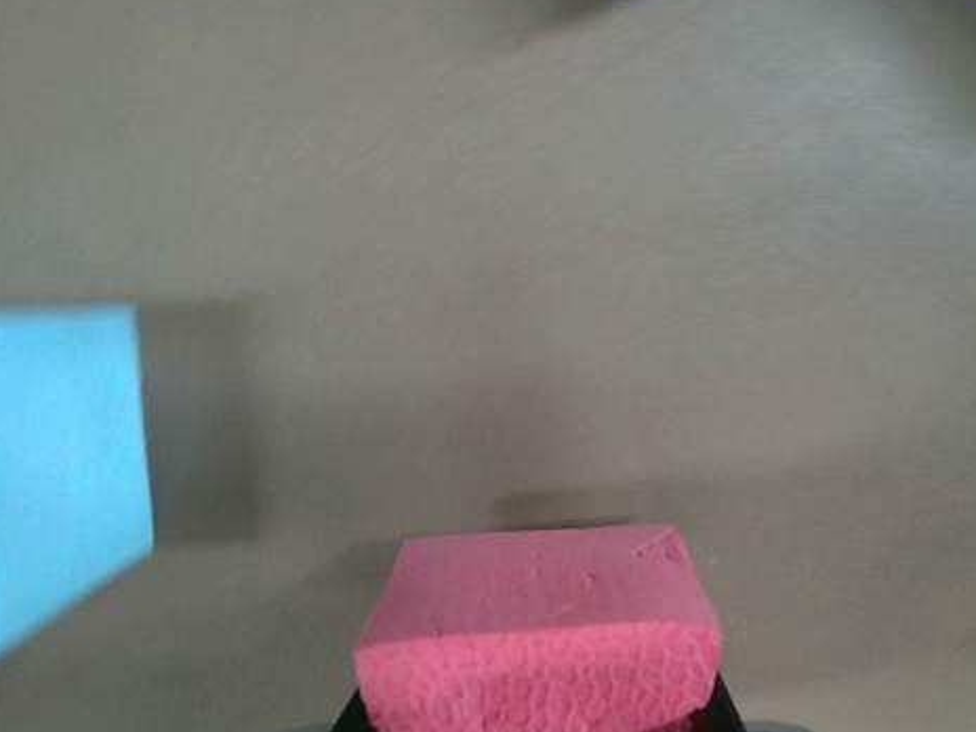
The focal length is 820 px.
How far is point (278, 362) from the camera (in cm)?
20.2
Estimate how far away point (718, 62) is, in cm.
19.9
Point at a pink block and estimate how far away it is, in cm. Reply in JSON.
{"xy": [537, 667], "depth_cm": 12.2}
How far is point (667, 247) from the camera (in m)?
0.204
